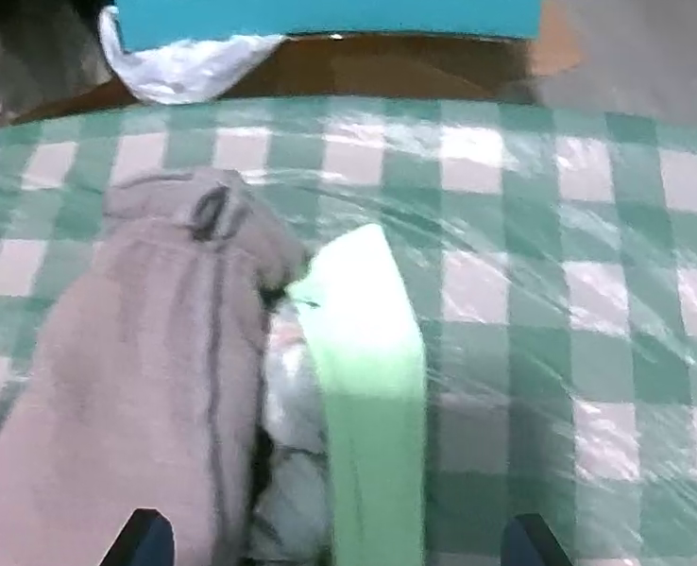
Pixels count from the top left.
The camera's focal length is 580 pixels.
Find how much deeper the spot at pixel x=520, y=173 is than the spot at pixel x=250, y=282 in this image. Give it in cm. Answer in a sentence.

My estimate is 5.3 cm.

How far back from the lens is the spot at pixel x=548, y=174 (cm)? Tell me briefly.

Close to 27.8 cm.

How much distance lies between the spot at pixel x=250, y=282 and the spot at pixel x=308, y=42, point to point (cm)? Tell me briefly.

Somewhere around 29.9 cm.

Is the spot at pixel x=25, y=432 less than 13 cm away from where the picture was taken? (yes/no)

no

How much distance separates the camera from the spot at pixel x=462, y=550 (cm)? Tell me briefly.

Somewhere near 20.6 cm.

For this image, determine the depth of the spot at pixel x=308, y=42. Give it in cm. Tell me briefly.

Looks like 45.1 cm.

